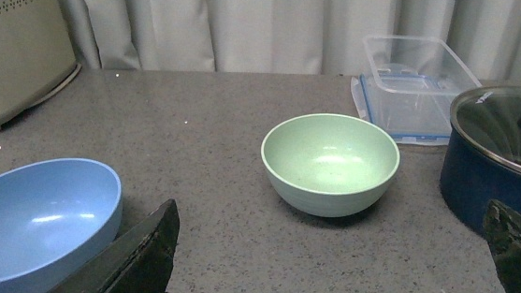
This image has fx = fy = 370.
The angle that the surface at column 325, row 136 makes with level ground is 65°.
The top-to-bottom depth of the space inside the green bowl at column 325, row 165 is 5.6 cm.
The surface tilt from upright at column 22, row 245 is 83°.
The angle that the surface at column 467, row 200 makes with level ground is 86°.
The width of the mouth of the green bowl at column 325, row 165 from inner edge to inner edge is 13.2 cm.
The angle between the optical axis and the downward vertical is 57°.
